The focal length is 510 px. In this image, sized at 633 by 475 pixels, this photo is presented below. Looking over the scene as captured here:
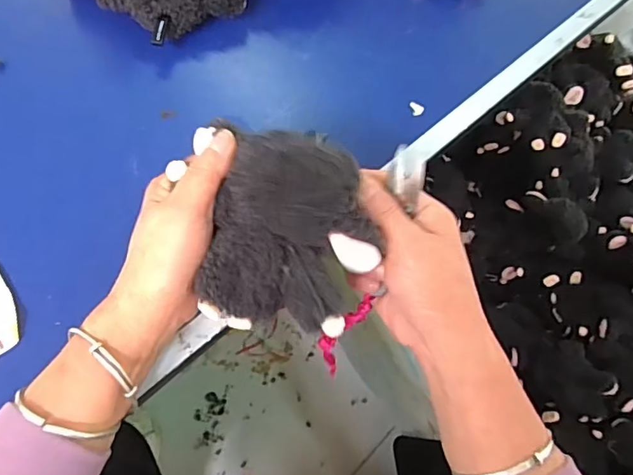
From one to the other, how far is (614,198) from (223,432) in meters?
0.709

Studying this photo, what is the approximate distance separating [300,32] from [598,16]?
0.284 metres

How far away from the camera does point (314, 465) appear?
82.9 centimetres

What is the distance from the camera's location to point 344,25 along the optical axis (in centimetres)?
49.5

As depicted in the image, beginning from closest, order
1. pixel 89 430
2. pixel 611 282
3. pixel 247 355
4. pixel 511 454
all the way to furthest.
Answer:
pixel 89 430, pixel 511 454, pixel 611 282, pixel 247 355

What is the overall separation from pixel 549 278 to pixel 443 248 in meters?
0.562

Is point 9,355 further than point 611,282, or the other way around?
point 611,282

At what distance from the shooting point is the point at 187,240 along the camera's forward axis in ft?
0.984

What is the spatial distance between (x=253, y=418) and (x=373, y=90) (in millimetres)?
597

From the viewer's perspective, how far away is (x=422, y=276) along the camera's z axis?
32.1 cm

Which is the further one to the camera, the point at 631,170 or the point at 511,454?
the point at 631,170

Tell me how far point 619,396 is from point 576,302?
5.25 inches

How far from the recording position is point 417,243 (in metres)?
0.327

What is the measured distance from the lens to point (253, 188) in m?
0.297

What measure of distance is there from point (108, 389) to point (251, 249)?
12.0 cm

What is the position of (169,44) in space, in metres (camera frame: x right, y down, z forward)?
(-0.143, -0.187, 0.474)

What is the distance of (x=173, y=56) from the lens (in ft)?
1.554

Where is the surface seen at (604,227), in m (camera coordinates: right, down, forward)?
(0.427, -0.017, 0.809)

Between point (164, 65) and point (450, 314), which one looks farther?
point (164, 65)

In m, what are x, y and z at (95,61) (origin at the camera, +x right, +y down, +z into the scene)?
(-0.215, -0.171, 0.469)

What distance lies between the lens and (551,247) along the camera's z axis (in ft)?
2.562

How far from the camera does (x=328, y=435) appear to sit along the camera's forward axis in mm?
847

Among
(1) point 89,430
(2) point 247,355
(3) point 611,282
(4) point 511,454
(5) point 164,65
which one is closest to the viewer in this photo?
(1) point 89,430
